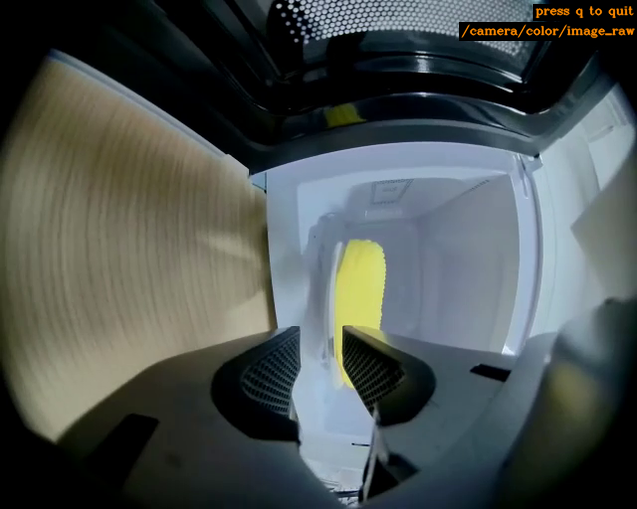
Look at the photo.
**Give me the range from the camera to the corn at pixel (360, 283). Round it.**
The range from the camera to the corn at pixel (360, 283) is 12 centimetres.

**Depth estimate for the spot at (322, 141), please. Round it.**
The spot at (322, 141) appears at a camera distance of 7 centimetres.

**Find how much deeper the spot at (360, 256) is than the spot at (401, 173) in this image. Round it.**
How much farther the spot at (360, 256) is than the spot at (401, 173) from the camera: 3 centimetres.

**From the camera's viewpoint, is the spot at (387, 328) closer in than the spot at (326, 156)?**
no

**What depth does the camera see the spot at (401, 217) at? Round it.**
The spot at (401, 217) has a depth from the camera of 29 centimetres.

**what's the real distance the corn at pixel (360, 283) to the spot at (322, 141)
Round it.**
The direct distance between the corn at pixel (360, 283) and the spot at (322, 141) works out to 10 centimetres.

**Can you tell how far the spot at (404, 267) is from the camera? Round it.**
The photo places the spot at (404, 267) at a depth of 30 centimetres.

